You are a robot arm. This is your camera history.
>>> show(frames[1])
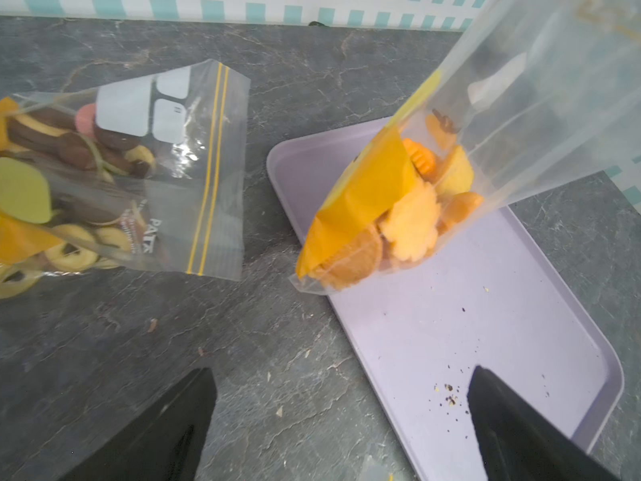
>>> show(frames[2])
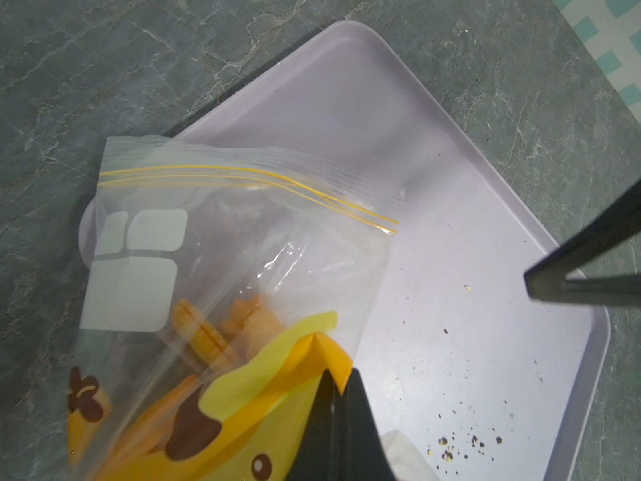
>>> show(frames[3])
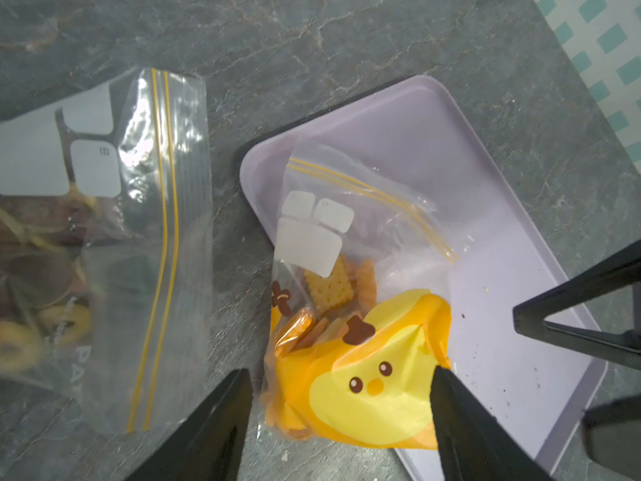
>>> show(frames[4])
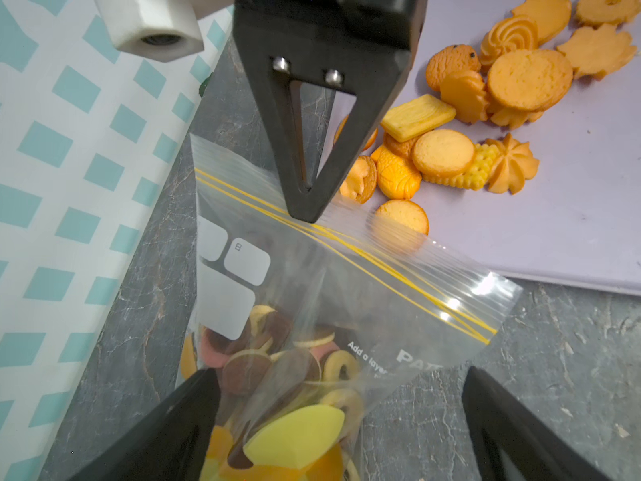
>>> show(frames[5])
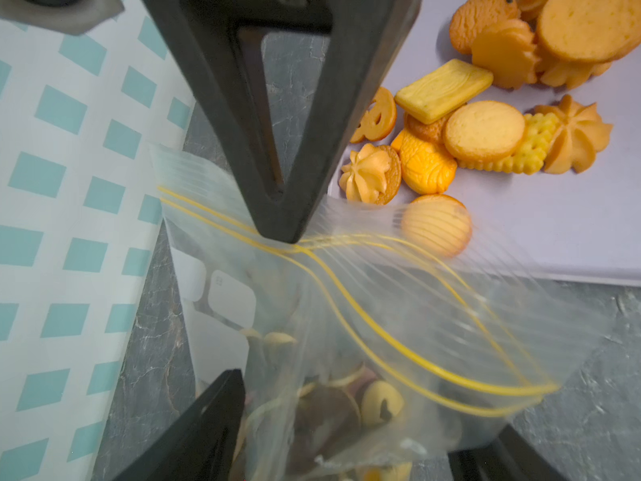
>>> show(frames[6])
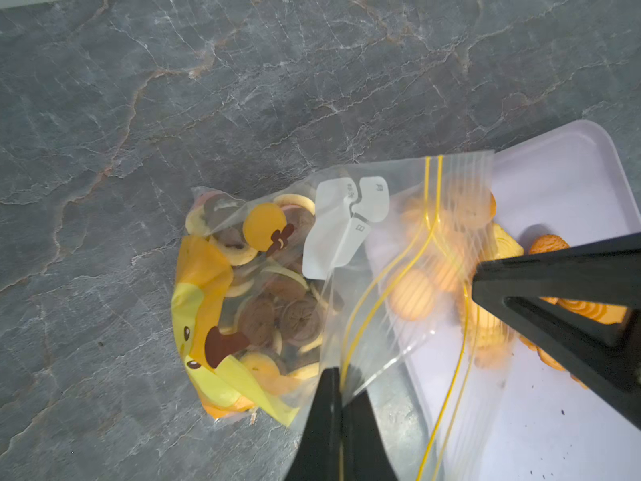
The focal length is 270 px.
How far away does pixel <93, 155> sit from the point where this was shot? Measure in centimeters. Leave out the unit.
21.2

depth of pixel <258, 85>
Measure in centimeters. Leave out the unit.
22.5

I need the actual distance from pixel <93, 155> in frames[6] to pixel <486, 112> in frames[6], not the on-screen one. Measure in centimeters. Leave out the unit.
33.3

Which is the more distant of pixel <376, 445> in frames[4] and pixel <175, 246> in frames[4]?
pixel <175, 246> in frames[4]

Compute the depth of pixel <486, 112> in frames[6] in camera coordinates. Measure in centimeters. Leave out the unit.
24.3

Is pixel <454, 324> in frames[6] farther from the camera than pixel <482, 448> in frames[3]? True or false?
true

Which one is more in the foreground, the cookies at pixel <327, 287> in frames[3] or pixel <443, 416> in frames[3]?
pixel <443, 416> in frames[3]

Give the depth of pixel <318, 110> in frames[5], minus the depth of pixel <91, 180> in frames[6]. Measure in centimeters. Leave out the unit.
-14.5

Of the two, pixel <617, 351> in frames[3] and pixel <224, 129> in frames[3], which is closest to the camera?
pixel <617, 351> in frames[3]

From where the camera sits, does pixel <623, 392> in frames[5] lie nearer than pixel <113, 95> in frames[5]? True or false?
true

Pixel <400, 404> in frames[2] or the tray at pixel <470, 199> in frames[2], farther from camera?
tray at pixel <470, 199> in frames[2]

